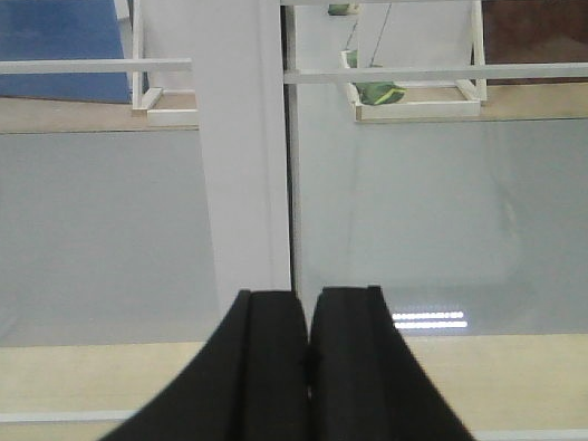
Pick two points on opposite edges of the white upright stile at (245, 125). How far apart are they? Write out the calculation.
True span ≈ 8.0 cm
Endpoints: (198, 127), (283, 124)
Apparent span = sqrt((283 - 198)^2 + (127 - 124)^2) = 85 px
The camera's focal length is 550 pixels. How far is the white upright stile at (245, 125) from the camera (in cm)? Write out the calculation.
Distance = focal length * true span / apparent span = 550 * 8.0 / 85 = 51.8 cm
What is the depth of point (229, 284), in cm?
59.6
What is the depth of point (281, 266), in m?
0.586
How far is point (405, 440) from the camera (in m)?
0.073
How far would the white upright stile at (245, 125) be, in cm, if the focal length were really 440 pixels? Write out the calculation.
Distance = focal length * true span / apparent span = 440 * 8.0 / 85 = 41.4 cm
